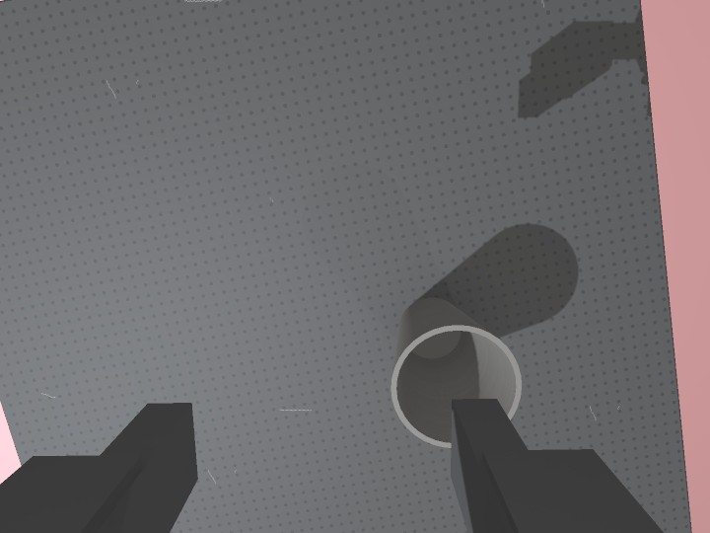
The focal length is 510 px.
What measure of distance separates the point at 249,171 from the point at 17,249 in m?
0.185

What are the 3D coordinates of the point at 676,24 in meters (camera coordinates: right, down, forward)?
(0.664, -0.500, 1.050)

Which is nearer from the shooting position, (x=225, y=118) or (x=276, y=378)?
(x=225, y=118)

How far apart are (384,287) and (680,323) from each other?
1.064 metres

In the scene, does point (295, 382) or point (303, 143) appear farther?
point (295, 382)

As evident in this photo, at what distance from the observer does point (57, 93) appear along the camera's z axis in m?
0.359

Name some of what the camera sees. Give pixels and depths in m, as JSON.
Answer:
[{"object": "cup", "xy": [448, 368], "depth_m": 0.360}]

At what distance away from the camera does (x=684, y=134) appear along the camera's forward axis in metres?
1.086

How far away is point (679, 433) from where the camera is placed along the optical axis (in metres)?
0.389

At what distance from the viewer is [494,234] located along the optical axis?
36.8 centimetres

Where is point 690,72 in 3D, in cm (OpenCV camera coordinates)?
(70.3, -40.5, 106.5)

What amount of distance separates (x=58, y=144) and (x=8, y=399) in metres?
0.203

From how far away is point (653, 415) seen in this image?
1.271 feet

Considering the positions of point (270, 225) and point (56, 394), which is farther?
point (56, 394)

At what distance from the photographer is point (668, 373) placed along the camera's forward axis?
1.253 feet

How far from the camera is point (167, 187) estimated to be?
36.8 cm

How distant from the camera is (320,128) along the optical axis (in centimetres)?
35.9

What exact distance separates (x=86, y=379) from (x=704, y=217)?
1.226 m
